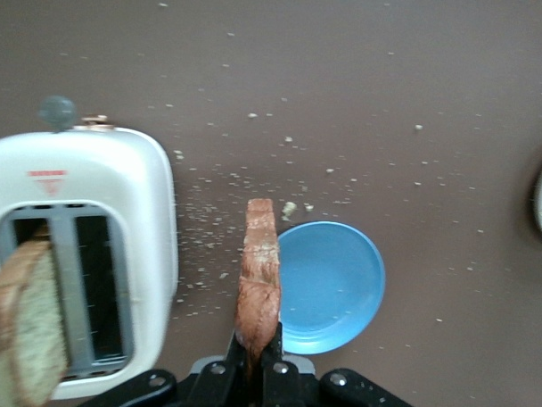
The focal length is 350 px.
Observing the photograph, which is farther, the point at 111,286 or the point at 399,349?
the point at 399,349

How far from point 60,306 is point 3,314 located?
77 mm

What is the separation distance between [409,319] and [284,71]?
41.8cm

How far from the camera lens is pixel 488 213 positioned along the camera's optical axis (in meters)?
0.53

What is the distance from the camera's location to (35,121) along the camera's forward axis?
38.0 cm

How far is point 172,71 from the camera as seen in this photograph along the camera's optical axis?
39.9 centimetres

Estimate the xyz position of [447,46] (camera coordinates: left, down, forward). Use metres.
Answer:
(-0.236, -0.210, 0.459)

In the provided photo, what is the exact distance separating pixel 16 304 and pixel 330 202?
0.36 m

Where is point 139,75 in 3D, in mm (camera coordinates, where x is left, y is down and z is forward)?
(148, -143, 392)

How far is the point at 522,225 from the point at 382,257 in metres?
0.25

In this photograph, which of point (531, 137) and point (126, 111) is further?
point (531, 137)

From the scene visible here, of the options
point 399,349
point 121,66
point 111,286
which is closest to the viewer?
point 111,286

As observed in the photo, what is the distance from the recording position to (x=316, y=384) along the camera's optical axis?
11.3 centimetres

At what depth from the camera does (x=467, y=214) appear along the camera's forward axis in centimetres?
52.1

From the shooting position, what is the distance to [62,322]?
0.910 feet

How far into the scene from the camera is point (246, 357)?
13.1cm

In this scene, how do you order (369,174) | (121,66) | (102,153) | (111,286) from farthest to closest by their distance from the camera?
(369,174) > (121,66) > (111,286) > (102,153)

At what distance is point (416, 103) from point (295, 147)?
0.18 metres

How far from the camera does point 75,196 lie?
0.838 ft

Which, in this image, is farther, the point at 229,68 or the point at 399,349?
the point at 399,349

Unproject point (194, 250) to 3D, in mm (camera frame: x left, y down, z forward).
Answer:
(98, 61, 448)

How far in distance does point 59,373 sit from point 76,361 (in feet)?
0.05

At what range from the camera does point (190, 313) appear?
46.5 cm
